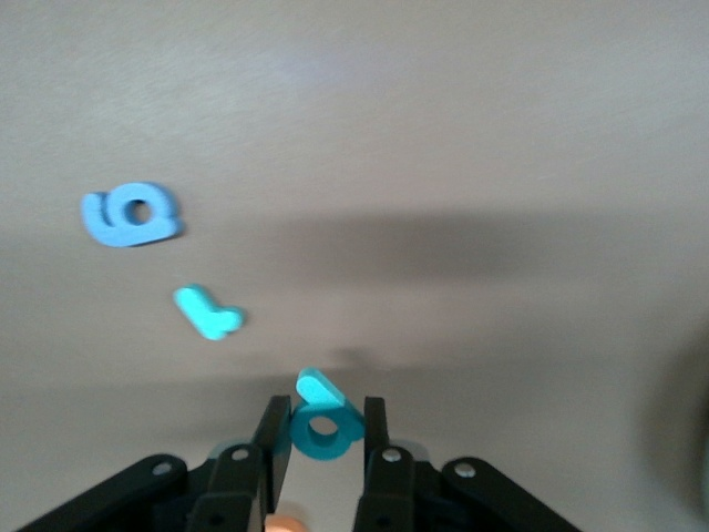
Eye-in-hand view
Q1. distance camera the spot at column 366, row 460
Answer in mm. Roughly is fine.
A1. 125

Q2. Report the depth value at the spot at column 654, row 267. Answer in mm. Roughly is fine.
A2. 191

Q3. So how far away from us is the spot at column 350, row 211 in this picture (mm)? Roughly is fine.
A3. 179

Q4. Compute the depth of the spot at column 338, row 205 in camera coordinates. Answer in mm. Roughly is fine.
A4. 178

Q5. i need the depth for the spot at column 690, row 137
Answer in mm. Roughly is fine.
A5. 179

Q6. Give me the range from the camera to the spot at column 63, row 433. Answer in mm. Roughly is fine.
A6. 193

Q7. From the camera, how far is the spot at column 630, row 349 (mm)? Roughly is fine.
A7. 199

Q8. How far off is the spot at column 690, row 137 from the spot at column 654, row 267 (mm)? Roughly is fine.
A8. 56

